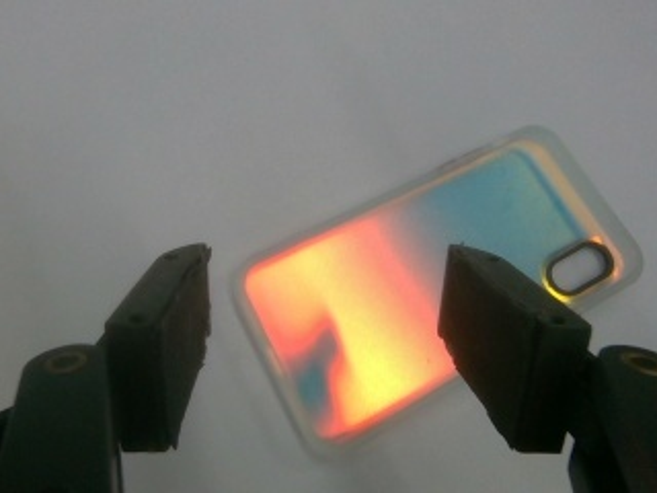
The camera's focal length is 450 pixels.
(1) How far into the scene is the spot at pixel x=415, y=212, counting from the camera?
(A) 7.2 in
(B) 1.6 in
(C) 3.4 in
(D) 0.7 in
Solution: (A)
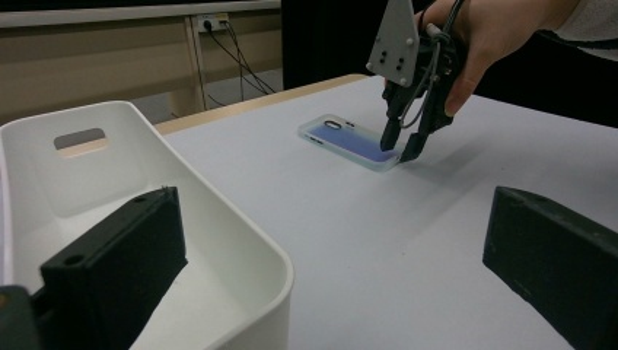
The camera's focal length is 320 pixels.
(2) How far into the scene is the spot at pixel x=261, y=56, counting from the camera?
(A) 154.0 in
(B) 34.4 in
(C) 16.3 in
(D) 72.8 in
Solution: (D)
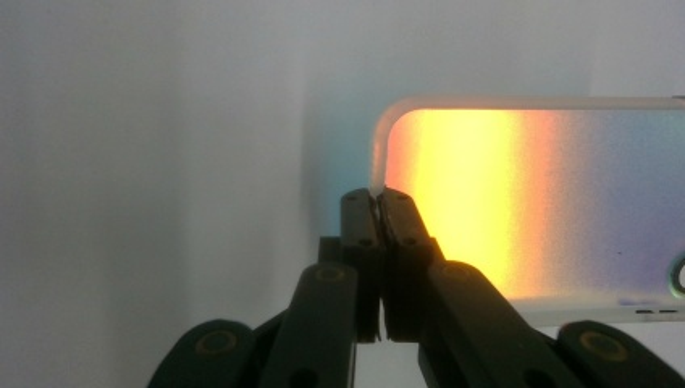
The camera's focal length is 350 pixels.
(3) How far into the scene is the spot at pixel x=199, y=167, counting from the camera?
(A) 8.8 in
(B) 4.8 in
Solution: (B)
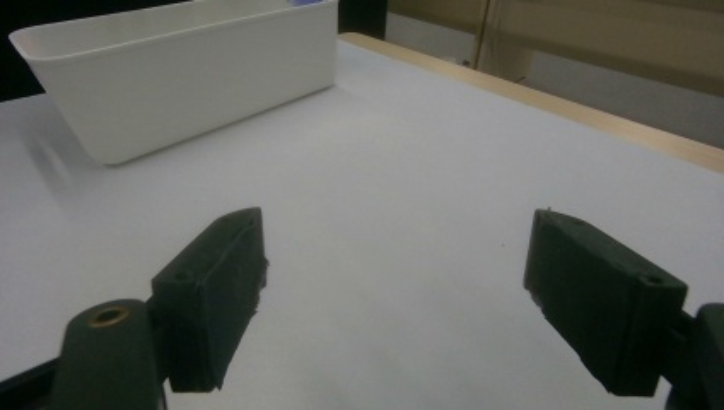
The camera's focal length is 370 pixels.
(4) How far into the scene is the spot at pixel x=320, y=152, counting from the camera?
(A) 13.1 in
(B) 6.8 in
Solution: (A)
